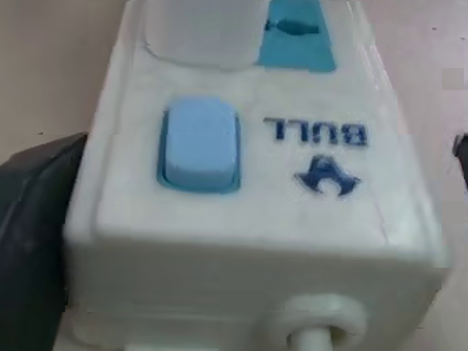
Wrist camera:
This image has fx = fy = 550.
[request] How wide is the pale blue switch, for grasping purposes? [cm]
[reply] Approximately 1.3 cm
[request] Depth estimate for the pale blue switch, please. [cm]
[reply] Approximately 8.7 cm
